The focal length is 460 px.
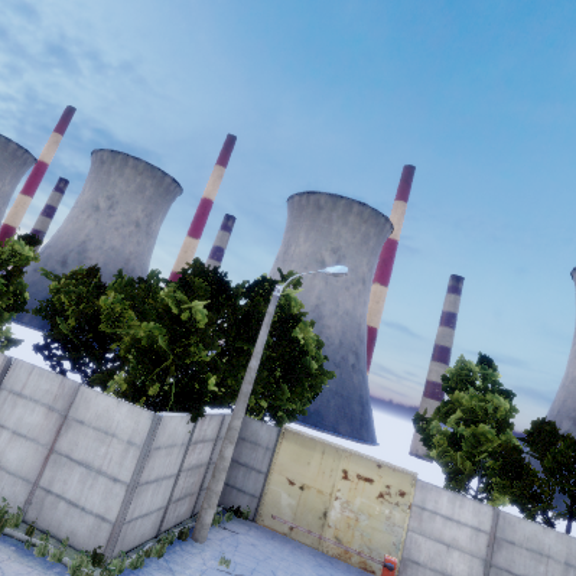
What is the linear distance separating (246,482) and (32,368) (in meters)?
10.4

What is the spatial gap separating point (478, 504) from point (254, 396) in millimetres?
9526

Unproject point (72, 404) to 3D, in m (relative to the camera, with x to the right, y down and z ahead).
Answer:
(-6.34, 3.35, 13.90)

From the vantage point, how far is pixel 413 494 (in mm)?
19674

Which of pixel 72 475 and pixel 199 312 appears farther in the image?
pixel 199 312

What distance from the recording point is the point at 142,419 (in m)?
13.4

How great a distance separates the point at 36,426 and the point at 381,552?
536 inches

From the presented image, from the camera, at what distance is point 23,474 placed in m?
13.7

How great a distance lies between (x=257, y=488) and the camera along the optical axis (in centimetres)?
2071

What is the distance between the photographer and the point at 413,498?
1961 centimetres

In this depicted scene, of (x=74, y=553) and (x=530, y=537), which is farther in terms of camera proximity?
(x=530, y=537)

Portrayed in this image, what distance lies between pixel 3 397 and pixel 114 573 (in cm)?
645

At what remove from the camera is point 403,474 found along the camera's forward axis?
19.9 meters

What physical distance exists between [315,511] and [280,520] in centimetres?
203

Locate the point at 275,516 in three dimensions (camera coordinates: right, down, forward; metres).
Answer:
(-0.55, 8.49, 18.77)

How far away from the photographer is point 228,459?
16844 mm

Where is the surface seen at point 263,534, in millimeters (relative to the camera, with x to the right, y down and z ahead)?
(-1020, 9452, 19374)

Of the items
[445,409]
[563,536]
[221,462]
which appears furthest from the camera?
[445,409]

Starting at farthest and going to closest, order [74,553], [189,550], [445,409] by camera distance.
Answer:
[445,409] → [189,550] → [74,553]

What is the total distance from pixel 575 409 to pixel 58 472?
90.4 m

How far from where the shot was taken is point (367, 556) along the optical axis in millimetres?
17927

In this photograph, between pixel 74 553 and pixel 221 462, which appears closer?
pixel 74 553

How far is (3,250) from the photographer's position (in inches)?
696
